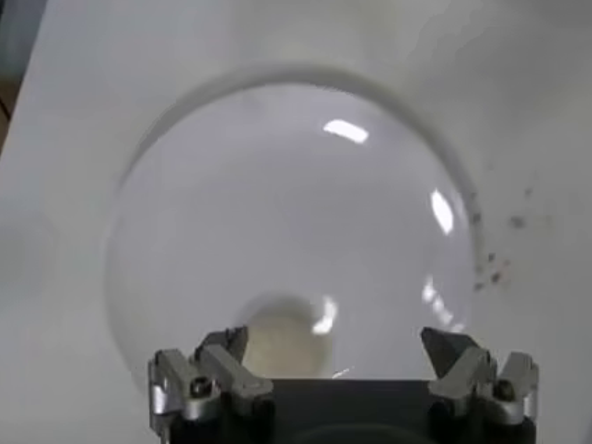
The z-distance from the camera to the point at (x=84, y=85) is 15.1 inches.
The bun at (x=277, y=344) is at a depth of 15.9 inches.
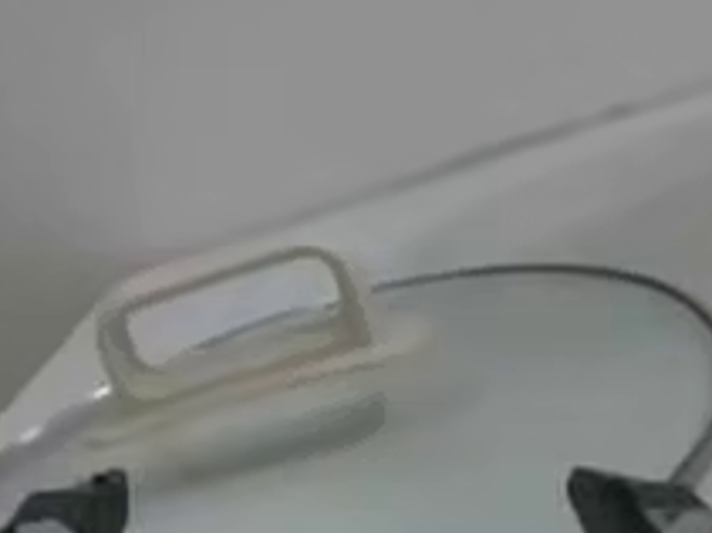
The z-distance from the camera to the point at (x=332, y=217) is 27.8 inches.
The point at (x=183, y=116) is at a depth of 28.1 inches.
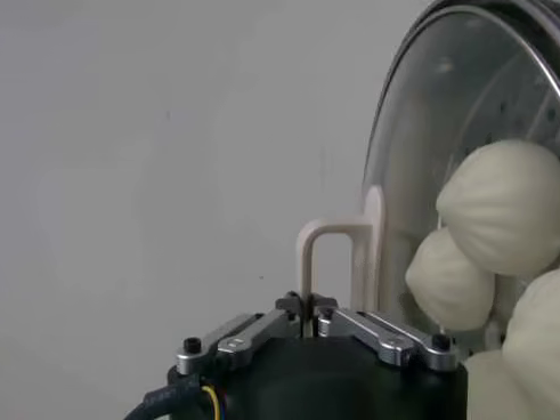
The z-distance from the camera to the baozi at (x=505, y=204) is 7.1 inches.
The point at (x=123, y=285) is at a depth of 20.5 inches.
